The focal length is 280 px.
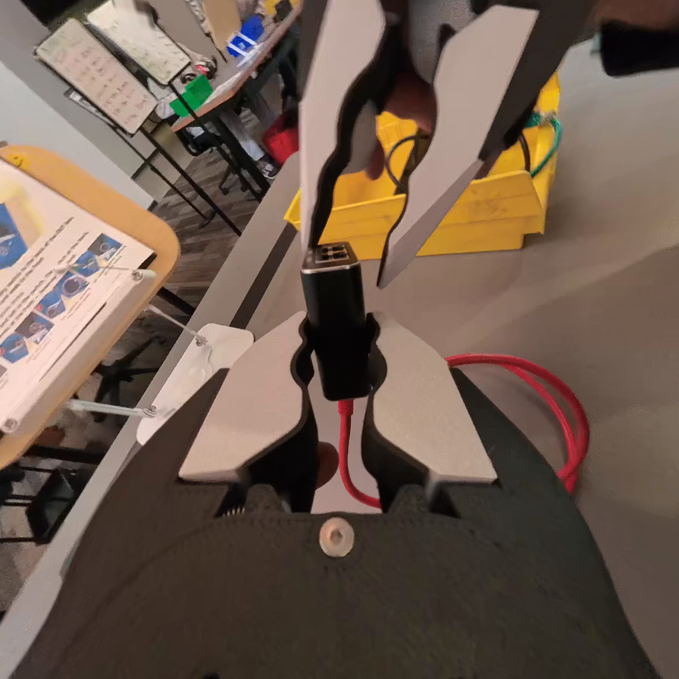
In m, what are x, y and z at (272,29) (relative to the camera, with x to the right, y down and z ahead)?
(-0.505, -2.338, 2.147)

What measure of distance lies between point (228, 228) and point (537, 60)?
284.8cm

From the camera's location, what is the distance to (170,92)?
2146 mm

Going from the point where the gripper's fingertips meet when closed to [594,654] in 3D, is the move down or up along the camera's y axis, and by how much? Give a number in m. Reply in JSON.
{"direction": "down", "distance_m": 0.052}

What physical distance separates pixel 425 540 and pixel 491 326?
28.3 centimetres

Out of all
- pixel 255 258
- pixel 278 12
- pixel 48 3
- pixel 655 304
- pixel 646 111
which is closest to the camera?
pixel 655 304

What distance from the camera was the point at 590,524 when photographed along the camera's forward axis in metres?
0.193

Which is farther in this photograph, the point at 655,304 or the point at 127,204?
the point at 127,204

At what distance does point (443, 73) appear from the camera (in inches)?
4.02

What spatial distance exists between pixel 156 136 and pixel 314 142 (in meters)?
6.461

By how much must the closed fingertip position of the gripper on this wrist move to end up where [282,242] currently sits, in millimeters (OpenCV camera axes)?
(-113, -182, 421)

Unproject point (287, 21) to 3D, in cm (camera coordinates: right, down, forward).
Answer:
(-36.8, -225.6, 202.3)

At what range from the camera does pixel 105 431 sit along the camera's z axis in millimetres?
1868

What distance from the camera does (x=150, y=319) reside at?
2383 mm

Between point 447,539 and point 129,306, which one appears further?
point 129,306

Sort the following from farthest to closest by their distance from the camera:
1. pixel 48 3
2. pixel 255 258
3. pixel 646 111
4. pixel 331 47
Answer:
pixel 48 3 > pixel 255 258 > pixel 646 111 > pixel 331 47

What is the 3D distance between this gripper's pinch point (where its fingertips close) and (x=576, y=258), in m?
0.282

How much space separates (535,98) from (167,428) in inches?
6.15

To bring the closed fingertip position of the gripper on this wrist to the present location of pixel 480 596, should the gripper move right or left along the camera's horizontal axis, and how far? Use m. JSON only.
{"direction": "right", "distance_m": 0.021}

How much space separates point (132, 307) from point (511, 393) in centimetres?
41.3

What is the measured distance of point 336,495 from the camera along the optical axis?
0.920 feet

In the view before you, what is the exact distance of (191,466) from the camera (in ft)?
0.210

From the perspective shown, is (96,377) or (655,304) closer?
(655,304)

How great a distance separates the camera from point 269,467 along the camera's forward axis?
66mm

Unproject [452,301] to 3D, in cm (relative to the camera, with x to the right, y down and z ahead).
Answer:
(12.9, -4.3, 32.4)

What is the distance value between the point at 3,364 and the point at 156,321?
7.598 ft

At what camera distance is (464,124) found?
104mm
